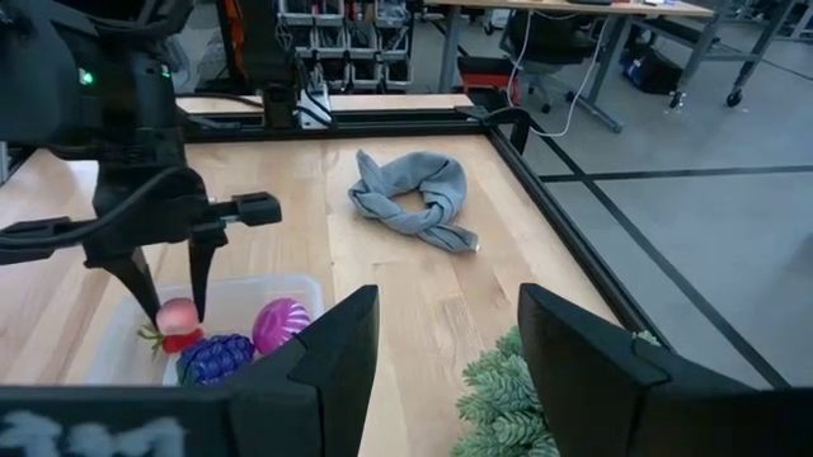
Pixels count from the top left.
fingertips to the pink round fruit @ column 283, row 319 along approach axis: 211 mm.
Fingers up or down in cam image for the pink round fruit @ column 283, row 319: Down.
tool tip to the spiky green plant: 166 mm.
the pink round fruit @ column 283, row 319 left/right from fingers: 120 mm left.
